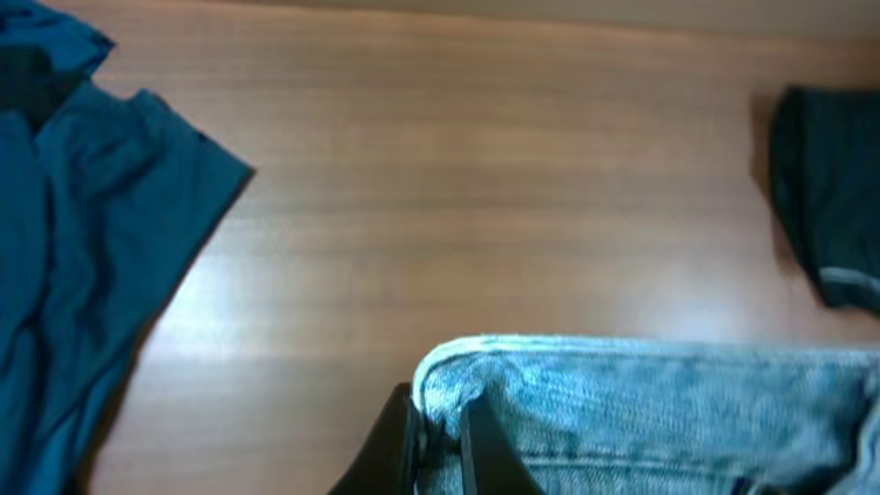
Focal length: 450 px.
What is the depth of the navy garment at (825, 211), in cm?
49.7
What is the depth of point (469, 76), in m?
0.499
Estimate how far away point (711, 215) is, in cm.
50.0
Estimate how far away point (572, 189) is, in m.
0.487
